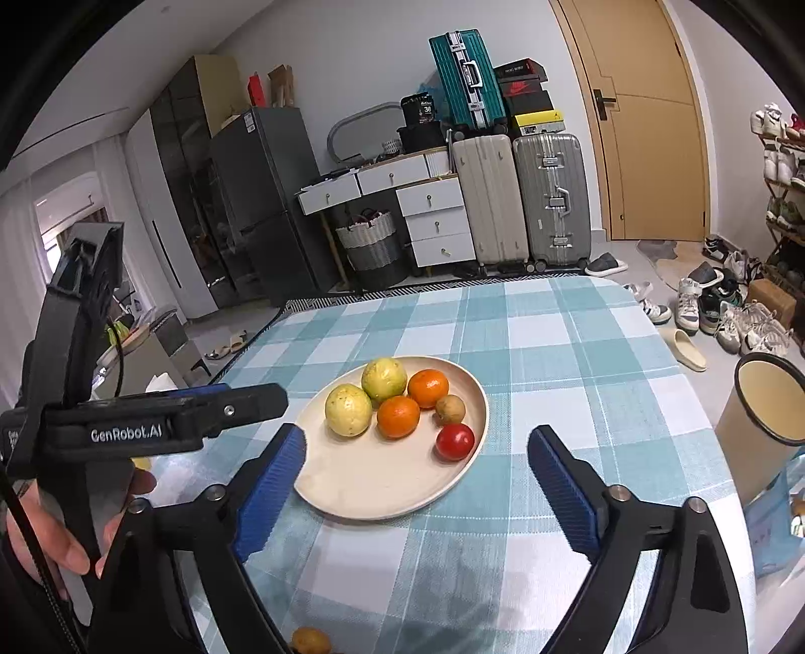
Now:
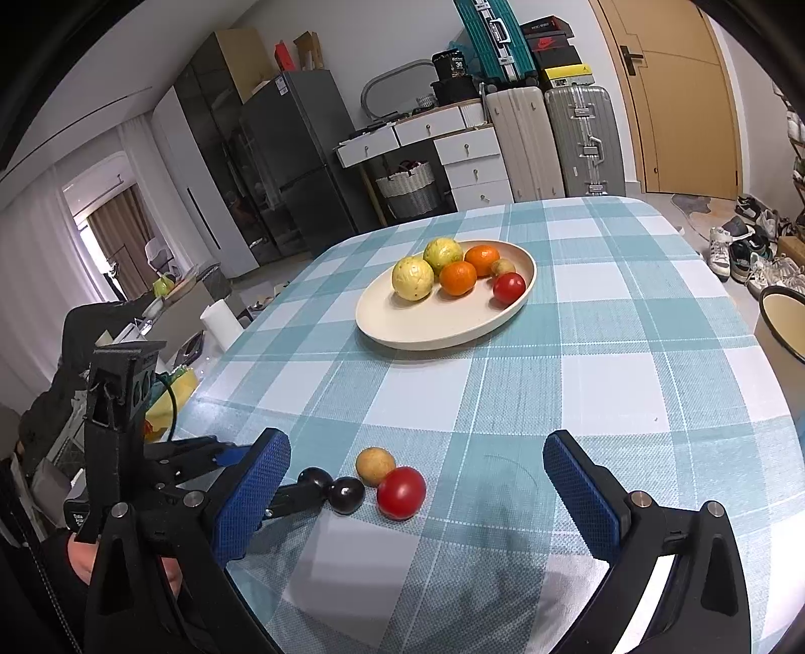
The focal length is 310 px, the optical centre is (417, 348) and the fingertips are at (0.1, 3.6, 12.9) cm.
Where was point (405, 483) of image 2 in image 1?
out of view
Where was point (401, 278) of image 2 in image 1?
[333, 417]
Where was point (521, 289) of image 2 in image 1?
[468, 447]
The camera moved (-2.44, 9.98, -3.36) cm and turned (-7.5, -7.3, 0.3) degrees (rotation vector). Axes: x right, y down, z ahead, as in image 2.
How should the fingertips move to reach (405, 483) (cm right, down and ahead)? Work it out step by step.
In image 1: out of view, so can't triangulate
Depth ≈ 16.0 cm
Right of the camera ≈ -0.6 cm
Down from the camera ≈ 7.4 cm
Offset = (right, down, depth) − fingertips = (-0.6, 7.4, 16.0) − (0.1, 3.6, 12.9) = (-0.7, 3.8, 3.1) cm
Would the fingertips close on that exact spot? no
